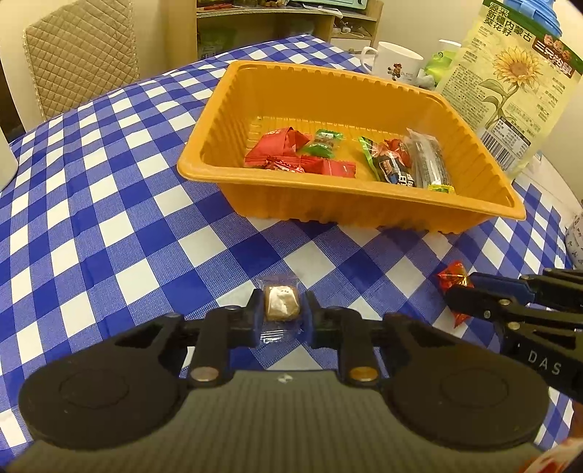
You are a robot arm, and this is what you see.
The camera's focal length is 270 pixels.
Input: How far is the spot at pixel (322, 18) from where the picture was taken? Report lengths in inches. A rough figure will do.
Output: 35 inches
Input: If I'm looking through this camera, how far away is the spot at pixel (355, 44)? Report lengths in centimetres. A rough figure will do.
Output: 103 centimetres
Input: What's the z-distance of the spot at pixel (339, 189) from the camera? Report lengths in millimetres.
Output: 148 millimetres
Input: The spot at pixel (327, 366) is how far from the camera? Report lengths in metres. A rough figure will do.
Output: 0.15 metres
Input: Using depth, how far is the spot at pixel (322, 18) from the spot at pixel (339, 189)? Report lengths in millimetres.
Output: 1143 millimetres
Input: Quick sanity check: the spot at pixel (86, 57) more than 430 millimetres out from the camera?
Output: yes
